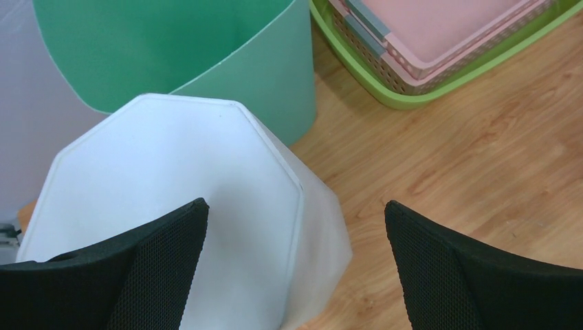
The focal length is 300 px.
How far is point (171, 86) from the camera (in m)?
0.45
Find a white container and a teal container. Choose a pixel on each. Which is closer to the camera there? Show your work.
White container: pixel (179, 149), depth ≈ 16.4 cm
Teal container: pixel (207, 48), depth ≈ 44.7 cm
Compare the depths: 16.4 < 44.7
Closer: white container
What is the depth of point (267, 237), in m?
0.14
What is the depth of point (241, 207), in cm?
14.9
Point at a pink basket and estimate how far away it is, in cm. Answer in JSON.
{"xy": [425, 30], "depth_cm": 43.4}
